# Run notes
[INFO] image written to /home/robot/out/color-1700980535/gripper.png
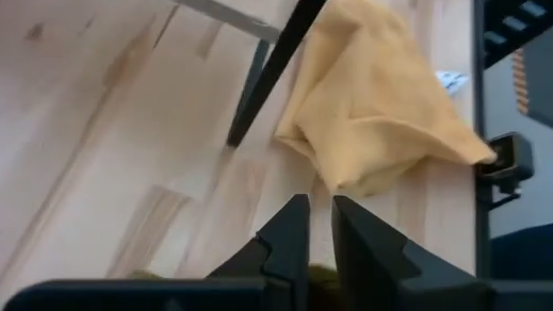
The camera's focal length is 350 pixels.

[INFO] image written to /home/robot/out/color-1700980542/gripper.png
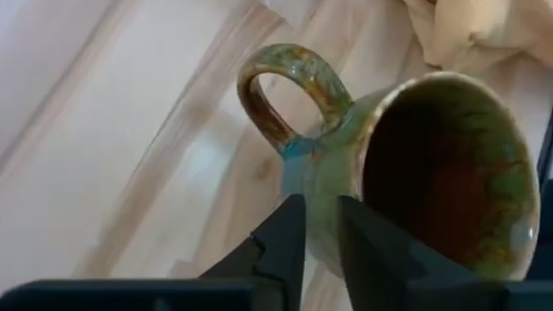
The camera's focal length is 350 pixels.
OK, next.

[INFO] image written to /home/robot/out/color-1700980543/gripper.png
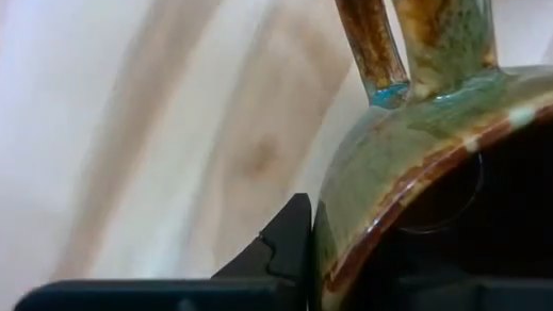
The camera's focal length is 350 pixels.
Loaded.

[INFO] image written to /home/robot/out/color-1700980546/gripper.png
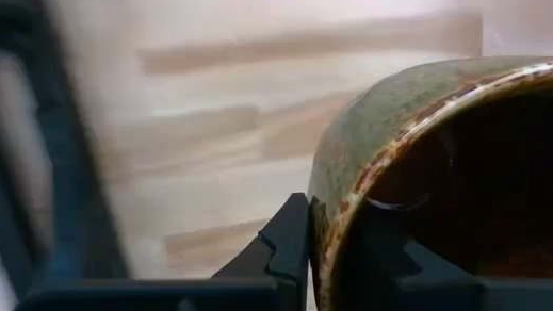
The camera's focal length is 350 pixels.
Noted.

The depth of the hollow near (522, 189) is twelve centimetres.
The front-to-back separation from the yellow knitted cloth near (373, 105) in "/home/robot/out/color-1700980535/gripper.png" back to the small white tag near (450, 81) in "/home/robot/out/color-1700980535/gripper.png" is ten centimetres.
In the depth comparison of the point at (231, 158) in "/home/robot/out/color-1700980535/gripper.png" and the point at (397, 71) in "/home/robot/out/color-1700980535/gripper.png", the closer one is the point at (231, 158) in "/home/robot/out/color-1700980535/gripper.png".
